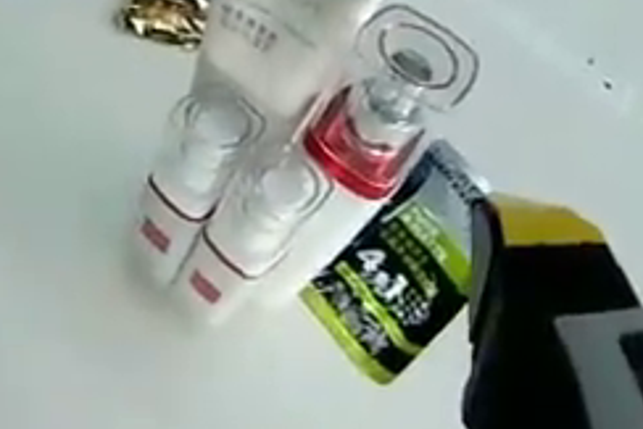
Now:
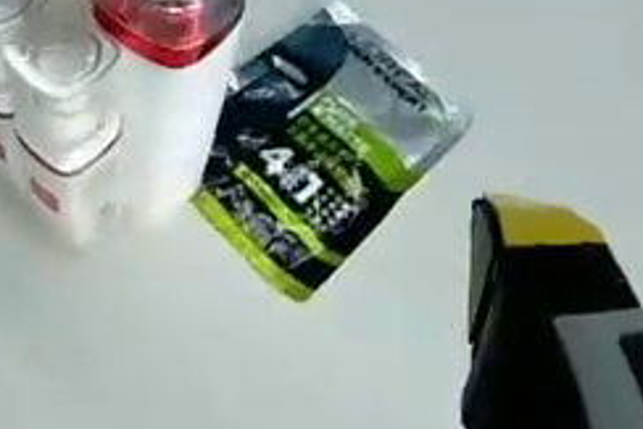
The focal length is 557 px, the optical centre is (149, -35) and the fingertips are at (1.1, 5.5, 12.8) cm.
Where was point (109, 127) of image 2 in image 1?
[292, 241]
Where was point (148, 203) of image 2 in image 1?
[272, 295]
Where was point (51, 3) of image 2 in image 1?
[268, 132]
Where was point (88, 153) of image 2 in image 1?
[271, 261]
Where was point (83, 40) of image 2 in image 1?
[297, 168]
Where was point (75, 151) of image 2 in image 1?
[263, 259]
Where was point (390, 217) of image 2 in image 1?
[459, 316]
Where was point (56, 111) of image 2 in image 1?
[262, 228]
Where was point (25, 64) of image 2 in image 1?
[245, 187]
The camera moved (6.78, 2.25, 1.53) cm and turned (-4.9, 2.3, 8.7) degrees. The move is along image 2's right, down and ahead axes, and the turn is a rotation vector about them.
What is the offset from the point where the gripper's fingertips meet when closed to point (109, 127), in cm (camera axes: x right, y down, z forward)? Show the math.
Match in image 1: (292, 241)
Lens distortion: too large to triangulate
Estimated depth: about 16.7 cm
Right of the camera = (x - centre x) * depth / focal length = (109 - 149) * 16.7 / 557 = -1.2 cm
Down from the camera = (y - centre y) * depth / focal length = (127 - (-35)) * 16.7 / 557 = 4.9 cm
From the fingertips = (right, down, depth) - fingertips = (-1.2, 4.9, 16.7) - (1.1, 5.5, 12.8) = (-2.3, -0.6, 3.9) cm
Between the fingers? no
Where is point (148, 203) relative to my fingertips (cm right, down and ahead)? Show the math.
Match in image 1: (272, 295)
Lens distortion: too large to triangulate
Estimated depth: about 21.5 cm
Right of the camera: about 0.0 cm
Down from the camera: about 9.9 cm
From the fingertips = (right, down, depth) - fingertips = (0.0, 9.9, 21.5) - (1.1, 5.5, 12.8) = (-1.1, 4.4, 8.7) cm
Between the fingers? no
